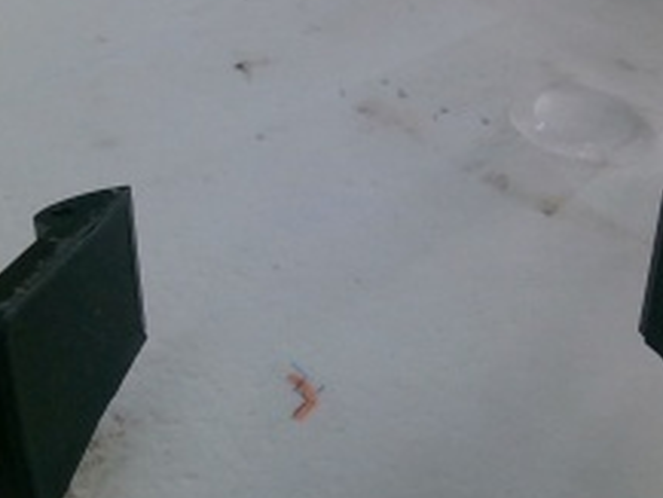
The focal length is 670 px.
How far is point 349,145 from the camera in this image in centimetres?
20.9

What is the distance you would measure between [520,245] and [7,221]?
0.453 ft

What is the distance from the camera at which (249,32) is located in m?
0.261

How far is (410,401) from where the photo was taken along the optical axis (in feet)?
0.470

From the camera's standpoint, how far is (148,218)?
18.1cm

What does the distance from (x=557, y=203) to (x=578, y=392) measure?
2.55 inches

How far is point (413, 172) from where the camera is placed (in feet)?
0.657

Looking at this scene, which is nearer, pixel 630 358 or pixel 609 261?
pixel 630 358

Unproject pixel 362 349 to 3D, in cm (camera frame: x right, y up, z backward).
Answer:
(0.7, -2.3, -15.3)

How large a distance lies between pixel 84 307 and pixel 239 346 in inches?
2.67

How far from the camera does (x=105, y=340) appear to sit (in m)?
0.094

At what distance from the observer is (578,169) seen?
20.4cm

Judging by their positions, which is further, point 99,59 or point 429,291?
point 99,59

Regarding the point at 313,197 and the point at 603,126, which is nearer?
the point at 313,197

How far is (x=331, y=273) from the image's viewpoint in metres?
0.170

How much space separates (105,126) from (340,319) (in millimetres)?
106

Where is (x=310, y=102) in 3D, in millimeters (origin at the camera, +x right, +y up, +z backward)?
(-7, 50, -225)
